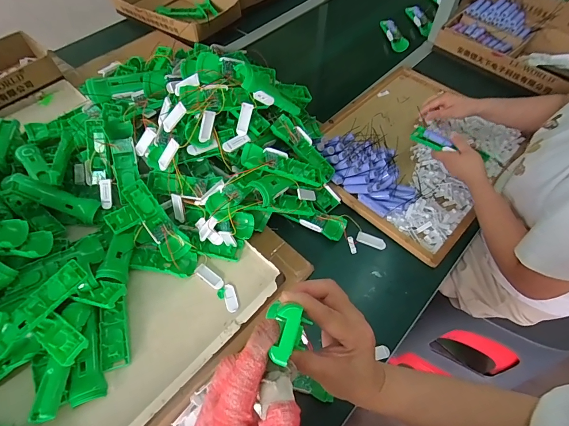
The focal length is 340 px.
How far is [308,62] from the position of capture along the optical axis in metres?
1.163

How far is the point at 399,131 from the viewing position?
2.498ft

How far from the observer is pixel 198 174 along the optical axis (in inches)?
25.17

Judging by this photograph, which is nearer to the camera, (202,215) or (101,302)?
(101,302)

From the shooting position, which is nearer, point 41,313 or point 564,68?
point 41,313

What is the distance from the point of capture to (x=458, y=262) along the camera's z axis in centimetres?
69.3

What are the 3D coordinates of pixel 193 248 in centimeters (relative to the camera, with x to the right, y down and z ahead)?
(-16.2, 6.3, 60.2)

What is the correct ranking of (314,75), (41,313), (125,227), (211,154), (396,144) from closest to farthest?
1. (41,313)
2. (125,227)
3. (211,154)
4. (396,144)
5. (314,75)

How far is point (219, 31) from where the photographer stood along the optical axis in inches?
35.77

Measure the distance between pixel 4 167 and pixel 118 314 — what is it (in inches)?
14.87

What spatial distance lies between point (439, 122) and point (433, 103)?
0.072 meters

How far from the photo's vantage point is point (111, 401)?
0.485 meters

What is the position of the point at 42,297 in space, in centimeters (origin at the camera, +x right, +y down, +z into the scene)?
(-35.9, 12.5, 49.8)

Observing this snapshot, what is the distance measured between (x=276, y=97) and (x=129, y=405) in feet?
1.797

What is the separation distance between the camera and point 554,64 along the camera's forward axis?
29.86 inches

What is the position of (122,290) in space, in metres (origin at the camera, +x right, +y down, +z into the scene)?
(-0.250, 0.119, 0.520)

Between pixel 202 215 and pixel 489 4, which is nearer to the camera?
pixel 202 215

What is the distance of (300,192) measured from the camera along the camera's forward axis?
630 mm

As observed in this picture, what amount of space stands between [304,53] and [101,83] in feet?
2.416

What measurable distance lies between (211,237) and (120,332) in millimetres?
204

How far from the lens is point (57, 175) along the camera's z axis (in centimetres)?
60.0

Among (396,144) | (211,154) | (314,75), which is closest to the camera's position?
(211,154)

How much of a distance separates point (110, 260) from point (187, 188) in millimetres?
182
